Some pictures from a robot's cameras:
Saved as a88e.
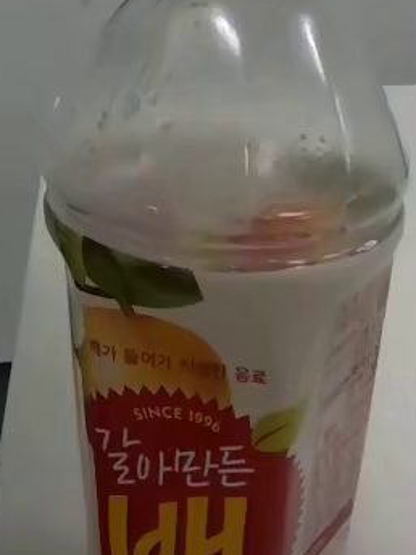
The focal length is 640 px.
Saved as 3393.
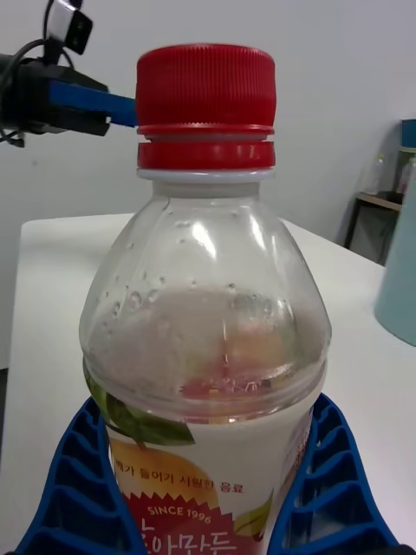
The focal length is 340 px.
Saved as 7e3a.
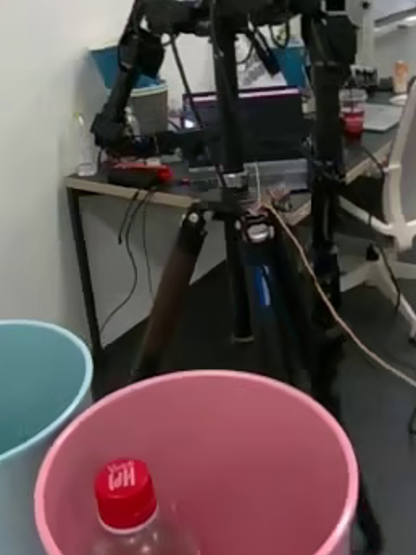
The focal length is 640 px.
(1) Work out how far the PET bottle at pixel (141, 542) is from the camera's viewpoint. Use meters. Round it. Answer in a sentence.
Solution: The camera is 0.34 m from the PET bottle at pixel (141, 542).
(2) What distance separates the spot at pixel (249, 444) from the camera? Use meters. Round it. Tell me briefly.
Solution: Maybe 0.41 m.
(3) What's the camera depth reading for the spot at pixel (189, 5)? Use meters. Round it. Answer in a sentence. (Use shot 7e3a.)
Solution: The camera is 0.79 m from the spot at pixel (189, 5).
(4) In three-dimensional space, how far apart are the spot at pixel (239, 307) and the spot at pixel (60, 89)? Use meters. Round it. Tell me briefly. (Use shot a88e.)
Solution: Somewhere around 1.25 m.
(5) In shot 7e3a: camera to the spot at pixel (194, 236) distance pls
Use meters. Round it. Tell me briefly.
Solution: 0.92 m.
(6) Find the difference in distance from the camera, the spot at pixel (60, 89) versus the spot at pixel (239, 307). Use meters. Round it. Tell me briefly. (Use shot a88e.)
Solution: Looks like 1.15 m.
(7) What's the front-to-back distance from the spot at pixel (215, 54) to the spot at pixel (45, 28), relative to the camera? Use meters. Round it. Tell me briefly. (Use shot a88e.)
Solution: Close to 1.08 m.
